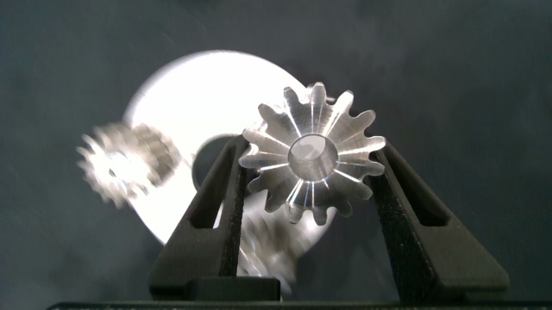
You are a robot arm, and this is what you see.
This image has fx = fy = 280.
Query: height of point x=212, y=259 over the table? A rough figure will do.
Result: About 0.12 meters.
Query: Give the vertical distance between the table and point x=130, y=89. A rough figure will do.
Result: About 0.00 meters.
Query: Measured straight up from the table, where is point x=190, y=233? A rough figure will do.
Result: About 0.11 meters.
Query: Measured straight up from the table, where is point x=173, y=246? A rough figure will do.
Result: About 0.11 meters.
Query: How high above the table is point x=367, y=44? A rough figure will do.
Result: About 0.00 meters.
